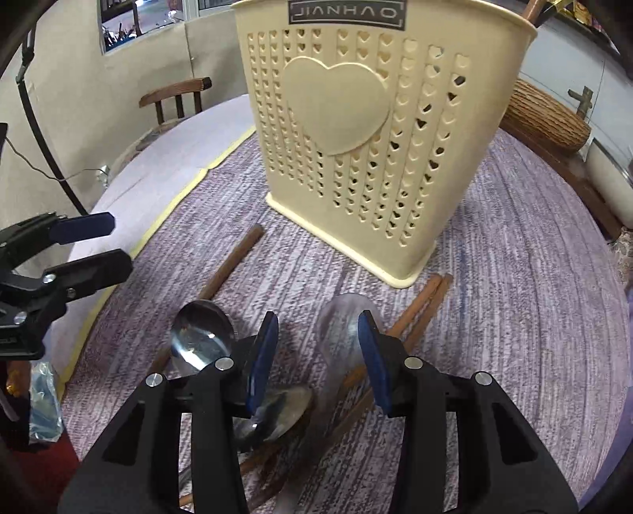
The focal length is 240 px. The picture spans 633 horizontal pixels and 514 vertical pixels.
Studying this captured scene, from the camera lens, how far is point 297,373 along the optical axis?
11.7cm

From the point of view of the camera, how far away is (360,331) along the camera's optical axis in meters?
0.117

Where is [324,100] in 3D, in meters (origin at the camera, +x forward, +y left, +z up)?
(0.090, -0.003, 0.067)

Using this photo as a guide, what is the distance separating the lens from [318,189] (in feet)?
0.461

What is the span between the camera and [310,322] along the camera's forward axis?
13.5 cm

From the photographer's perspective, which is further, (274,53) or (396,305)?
(396,305)

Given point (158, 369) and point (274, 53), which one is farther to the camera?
point (158, 369)

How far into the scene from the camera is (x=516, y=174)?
0.813 feet

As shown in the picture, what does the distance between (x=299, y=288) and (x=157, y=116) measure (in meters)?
0.877

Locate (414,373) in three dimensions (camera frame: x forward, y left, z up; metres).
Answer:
(0.070, -0.033, -0.040)

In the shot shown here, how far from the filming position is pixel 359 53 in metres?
0.065

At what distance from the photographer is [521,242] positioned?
0.172m

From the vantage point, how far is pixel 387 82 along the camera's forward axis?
6.7 centimetres

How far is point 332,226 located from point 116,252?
0.128 metres

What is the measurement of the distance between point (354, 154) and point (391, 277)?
8.0 centimetres

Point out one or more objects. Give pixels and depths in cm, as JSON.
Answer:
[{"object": "single chopstick", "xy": [234, 261], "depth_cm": 15.8}, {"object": "shiny metal spoon", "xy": [202, 336], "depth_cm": 10.5}, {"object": "pale translucent spoon", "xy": [340, 328], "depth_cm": 13.2}]

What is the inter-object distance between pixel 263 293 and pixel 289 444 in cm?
8.9

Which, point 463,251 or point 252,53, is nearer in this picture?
point 252,53
